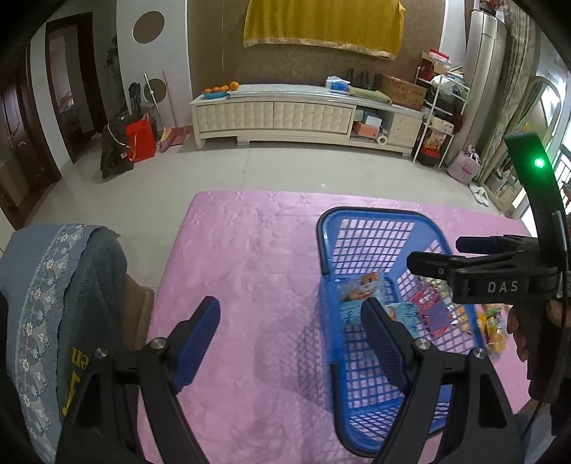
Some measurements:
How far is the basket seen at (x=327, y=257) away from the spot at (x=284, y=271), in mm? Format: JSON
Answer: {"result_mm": 136}
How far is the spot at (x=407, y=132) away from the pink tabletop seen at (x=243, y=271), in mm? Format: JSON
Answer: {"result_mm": 1623}
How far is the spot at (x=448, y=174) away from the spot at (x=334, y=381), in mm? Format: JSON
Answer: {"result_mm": 1959}
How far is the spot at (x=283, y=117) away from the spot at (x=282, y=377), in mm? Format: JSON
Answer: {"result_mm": 1416}
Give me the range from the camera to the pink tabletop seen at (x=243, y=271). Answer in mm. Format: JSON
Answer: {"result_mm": 327}
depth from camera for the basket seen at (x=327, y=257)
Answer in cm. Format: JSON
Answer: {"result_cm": 20.5}
